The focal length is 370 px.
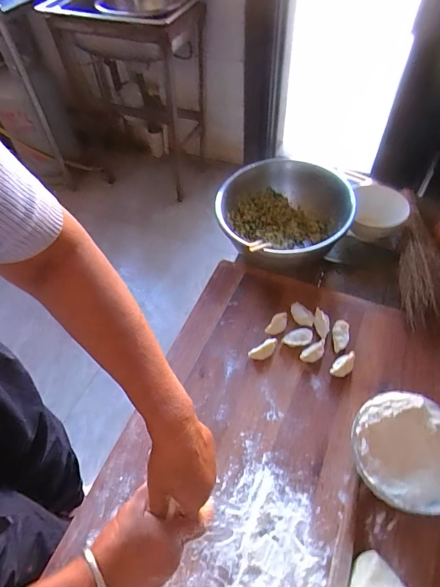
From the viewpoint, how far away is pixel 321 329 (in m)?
0.657

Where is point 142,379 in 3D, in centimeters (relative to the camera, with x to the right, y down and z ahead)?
(-7.3, 8.1, 35.1)

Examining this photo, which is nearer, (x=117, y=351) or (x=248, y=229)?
(x=117, y=351)

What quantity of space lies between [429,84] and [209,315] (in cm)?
100.5

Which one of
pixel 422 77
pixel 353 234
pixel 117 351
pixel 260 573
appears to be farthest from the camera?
pixel 422 77

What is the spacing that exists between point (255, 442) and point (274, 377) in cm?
10.7

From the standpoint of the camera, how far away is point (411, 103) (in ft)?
3.995

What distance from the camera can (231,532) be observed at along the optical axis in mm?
484

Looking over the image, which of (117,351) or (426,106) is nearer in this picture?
(117,351)

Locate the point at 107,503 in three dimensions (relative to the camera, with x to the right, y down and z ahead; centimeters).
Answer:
(-15.5, 28.8, 51.0)

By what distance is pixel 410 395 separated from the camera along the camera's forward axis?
19.91 inches

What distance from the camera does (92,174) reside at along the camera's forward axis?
1.925 metres

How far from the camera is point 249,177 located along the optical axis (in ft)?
2.770

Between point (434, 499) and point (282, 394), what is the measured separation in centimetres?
23.3

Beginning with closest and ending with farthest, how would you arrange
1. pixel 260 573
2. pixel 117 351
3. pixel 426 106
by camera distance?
pixel 117 351
pixel 260 573
pixel 426 106

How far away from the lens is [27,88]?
1.527 m

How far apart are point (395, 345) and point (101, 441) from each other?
95.6 cm

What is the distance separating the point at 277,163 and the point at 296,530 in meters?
0.686

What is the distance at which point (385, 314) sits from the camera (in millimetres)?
668

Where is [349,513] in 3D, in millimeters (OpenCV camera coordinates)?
(172, 292, 491)

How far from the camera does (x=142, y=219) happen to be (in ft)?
5.959

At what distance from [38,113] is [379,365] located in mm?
1705

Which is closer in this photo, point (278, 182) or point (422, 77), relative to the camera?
point (278, 182)
